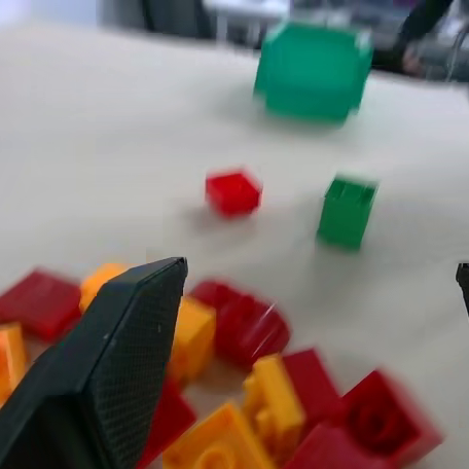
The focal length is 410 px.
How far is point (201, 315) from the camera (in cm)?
17.3
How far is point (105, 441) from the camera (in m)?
0.061
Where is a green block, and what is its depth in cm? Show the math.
Pixel: (350, 197)
Edge pixels: (336, 245), (354, 180)
Span in the image = √((354 - 336)² + (245 - 180)²) = 67 px
Actual span ≈ 4.8 cm
Depth = focal length × actual span / span in the image = 410 × 4.8 / 67 = 29.4 cm
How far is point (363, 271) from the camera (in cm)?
26.1
